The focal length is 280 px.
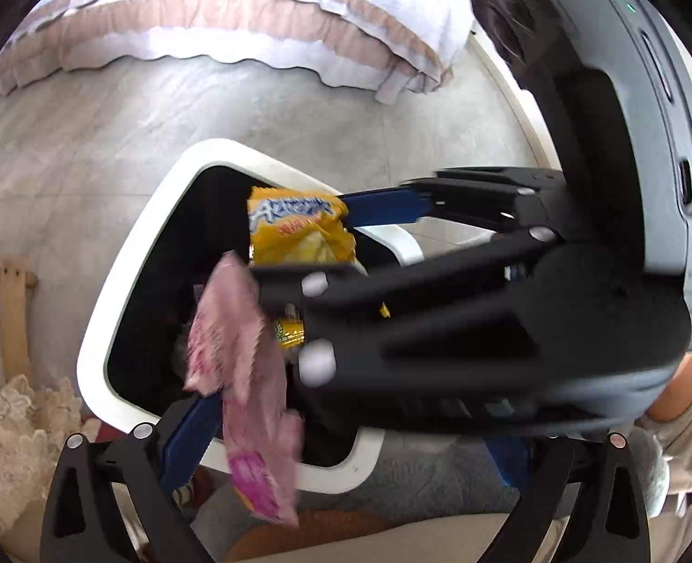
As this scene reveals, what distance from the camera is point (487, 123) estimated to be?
3.392 ft

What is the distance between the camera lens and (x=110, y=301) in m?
0.123

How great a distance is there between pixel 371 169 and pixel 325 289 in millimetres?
609

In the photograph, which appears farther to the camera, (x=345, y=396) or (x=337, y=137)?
(x=337, y=137)

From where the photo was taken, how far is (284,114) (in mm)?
554

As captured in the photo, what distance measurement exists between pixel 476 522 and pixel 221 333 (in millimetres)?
221

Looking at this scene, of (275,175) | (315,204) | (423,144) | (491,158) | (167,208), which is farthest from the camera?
(491,158)

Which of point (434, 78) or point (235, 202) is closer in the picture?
point (235, 202)

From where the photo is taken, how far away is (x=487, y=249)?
6.8cm

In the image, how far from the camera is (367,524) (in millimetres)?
158

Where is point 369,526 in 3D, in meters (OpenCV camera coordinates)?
(0.018, 0.187, 0.155)

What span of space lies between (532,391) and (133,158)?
2.034 feet

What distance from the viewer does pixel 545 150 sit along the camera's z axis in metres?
1.284

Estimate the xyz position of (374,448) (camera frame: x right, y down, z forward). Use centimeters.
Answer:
(2.0, 11.5, 17.0)

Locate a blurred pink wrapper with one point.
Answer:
[247, 379]

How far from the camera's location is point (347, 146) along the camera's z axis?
0.606m

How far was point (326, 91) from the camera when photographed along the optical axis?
626mm

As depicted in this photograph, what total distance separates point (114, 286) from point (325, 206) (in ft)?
0.436
